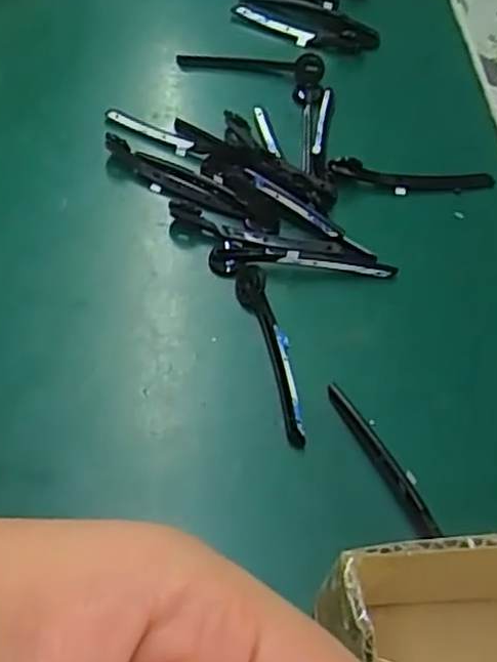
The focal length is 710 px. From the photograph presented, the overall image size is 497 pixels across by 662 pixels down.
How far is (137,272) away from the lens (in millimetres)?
284

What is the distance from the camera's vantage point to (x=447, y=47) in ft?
1.241

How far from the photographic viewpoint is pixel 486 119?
1.162 ft

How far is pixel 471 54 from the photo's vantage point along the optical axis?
0.378 m

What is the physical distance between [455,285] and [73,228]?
0.161m

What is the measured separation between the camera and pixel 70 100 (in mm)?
347

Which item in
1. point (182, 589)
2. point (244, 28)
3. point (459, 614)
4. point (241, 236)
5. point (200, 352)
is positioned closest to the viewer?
point (182, 589)

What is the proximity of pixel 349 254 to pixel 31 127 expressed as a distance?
16.6 cm

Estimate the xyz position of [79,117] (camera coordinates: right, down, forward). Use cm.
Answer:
(-8.2, -10.4, 34.0)

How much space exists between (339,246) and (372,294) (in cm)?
2.4

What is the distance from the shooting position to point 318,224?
0.971 feet

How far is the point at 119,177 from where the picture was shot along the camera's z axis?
31.7 cm

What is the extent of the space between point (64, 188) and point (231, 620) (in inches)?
9.74

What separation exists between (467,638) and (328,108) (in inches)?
9.37

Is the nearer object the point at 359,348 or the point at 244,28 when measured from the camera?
the point at 359,348

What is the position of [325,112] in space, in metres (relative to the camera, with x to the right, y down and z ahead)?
(0.036, -0.105, 0.342)

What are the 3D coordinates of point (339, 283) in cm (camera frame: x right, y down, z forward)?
(3.6, -1.9, 28.9)

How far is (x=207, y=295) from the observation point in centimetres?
28.1

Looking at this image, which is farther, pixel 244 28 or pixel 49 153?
pixel 244 28

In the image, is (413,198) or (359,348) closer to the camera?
(359,348)

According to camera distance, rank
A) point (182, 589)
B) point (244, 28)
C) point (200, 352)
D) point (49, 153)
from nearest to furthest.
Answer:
1. point (182, 589)
2. point (200, 352)
3. point (49, 153)
4. point (244, 28)

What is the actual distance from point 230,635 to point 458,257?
0.233 m

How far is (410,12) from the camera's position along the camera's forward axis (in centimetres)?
39.3
